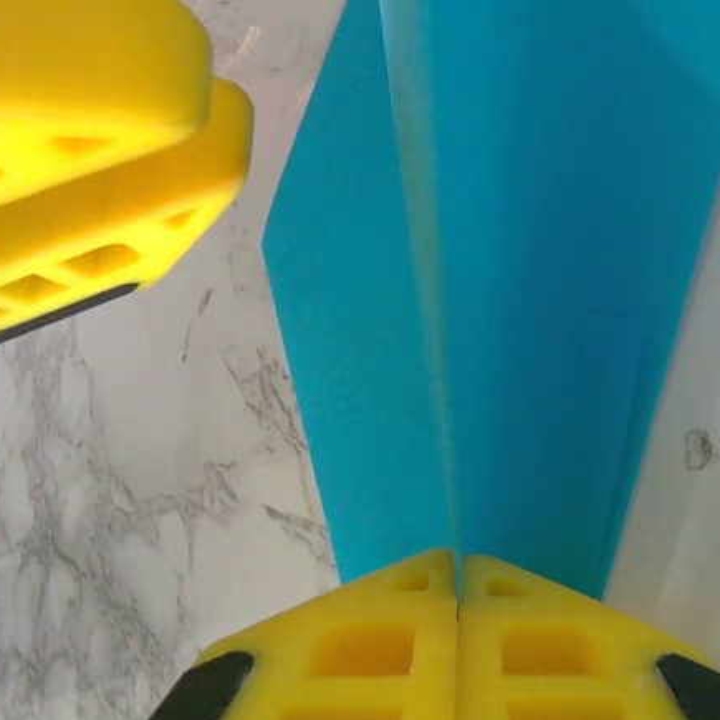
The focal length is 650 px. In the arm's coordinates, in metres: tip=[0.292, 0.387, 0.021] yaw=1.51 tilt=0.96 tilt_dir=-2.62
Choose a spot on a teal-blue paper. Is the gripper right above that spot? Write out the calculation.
Teal-blue paper: at (490, 219)
Spot straight below the gripper: (493, 586)
Error right in the picture ≈ 0.007 m
Error up in the picture ≈ 0.058 m
Picture right, in the arm's axes = (cos(yaw), sin(yaw)) = (cos(1.51), sin(1.51)) = (0.061, 0.998)
Picture up, in the arm's axes = (-sin(yaw), cos(yaw)) = (-0.998, 0.061)
Move = error right · picture right + error up · picture up = 0.007 · (0.061, 0.998) + 0.058 · (-0.998, 0.061) = (-0.057, 0.011) m
New position = tip + move = (0.292, 0.387) + (-0.057, 0.011) = (0.235, 0.398) m
Length of the move = √((-0.057)² + 0.011²) = 0.058 m
Lined up (within 0.02 m)? 0.058 ≥ 0.02, so no
